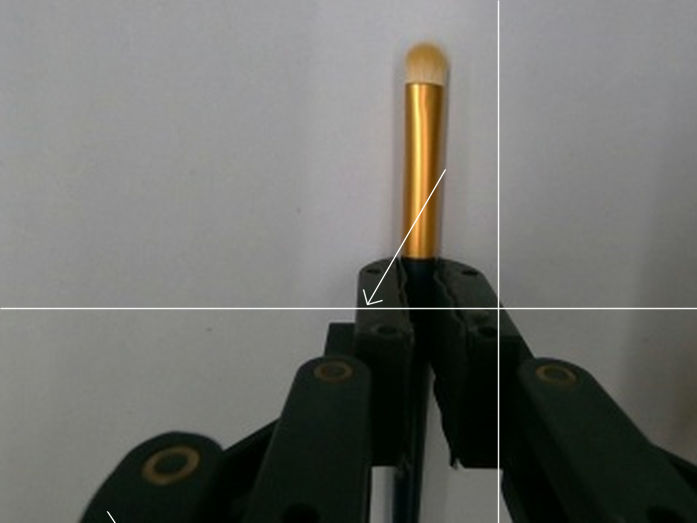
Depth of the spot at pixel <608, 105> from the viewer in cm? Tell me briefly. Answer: Depth: 9.7 centimetres.
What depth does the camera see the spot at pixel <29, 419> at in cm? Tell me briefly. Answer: About 11.6 centimetres.
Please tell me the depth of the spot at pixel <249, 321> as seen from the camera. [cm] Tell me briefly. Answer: Its depth is about 10.9 centimetres.
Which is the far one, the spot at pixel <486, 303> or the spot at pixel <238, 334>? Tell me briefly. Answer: The spot at pixel <238, 334> sits farther back.
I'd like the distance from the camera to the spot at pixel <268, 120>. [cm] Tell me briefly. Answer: That's 10.1 centimetres.
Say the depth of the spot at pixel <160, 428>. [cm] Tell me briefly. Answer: 11.5 centimetres, roughly.
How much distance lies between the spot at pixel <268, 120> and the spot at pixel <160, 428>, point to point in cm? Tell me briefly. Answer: About 7.7 centimetres apart.
